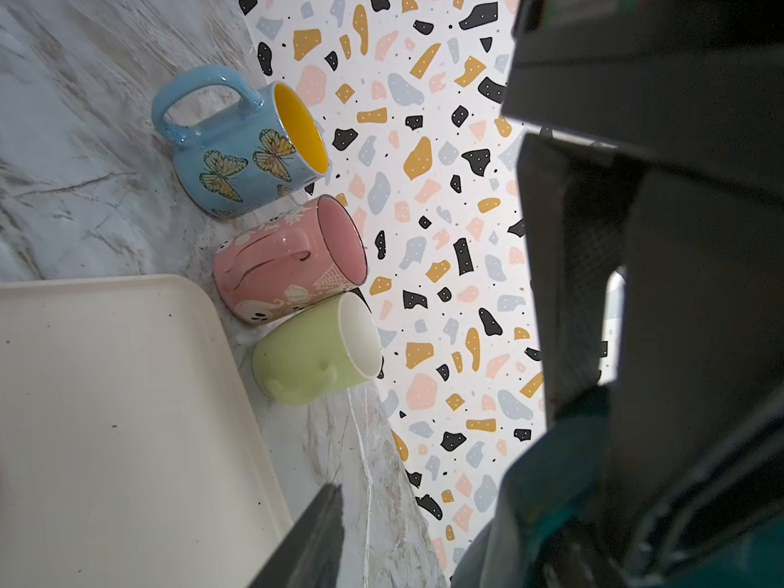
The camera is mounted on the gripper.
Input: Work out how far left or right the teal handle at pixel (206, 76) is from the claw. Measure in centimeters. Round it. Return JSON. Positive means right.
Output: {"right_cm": -17}
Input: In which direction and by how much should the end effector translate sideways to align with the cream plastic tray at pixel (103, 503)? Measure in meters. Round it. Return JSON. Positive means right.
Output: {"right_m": -0.18}
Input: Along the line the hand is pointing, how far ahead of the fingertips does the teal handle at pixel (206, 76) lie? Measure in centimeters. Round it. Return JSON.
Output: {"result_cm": 26}
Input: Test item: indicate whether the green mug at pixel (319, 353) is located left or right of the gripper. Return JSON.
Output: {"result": "left"}
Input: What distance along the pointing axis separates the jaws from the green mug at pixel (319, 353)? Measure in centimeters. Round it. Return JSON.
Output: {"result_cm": 20}
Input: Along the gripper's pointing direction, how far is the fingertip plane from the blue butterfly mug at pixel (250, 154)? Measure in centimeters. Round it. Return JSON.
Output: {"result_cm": 28}
